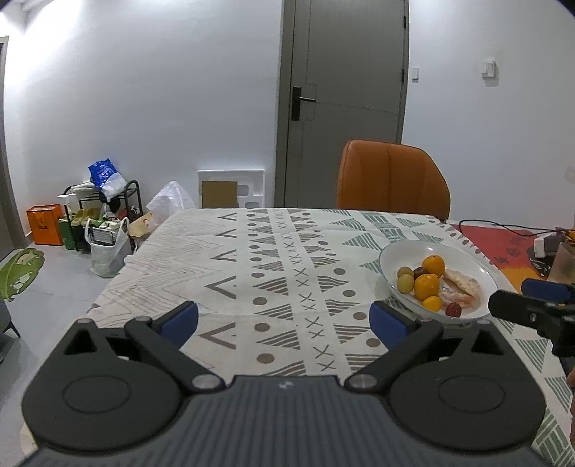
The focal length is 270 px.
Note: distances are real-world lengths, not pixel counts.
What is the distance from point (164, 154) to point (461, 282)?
184.1cm

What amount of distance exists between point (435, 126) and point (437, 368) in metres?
1.655

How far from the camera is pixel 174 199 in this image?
1575 mm

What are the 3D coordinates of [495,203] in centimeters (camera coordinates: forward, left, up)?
(90.9, -93.1, 16.1)

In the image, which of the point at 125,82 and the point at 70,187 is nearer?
the point at 125,82

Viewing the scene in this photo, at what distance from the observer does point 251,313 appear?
0.324 meters

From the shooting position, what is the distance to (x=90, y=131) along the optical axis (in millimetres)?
1487

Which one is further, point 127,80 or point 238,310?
point 127,80

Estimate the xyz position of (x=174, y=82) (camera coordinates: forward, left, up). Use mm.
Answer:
(1435, 733, 1041)

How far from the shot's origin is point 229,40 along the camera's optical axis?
1.340 meters

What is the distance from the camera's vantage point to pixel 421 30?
1.183 metres

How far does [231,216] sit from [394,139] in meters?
1.598

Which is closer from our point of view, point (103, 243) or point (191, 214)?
point (191, 214)

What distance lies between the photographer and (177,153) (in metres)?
1.662

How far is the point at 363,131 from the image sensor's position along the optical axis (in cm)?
168.5

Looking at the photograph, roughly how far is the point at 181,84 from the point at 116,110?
1.715 ft

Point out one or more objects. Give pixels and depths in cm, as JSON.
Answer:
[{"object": "white bowl", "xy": [395, 255], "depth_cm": 41.0}, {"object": "patterned tablecloth", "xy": [251, 269], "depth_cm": 39.6}]

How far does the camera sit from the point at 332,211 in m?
0.638
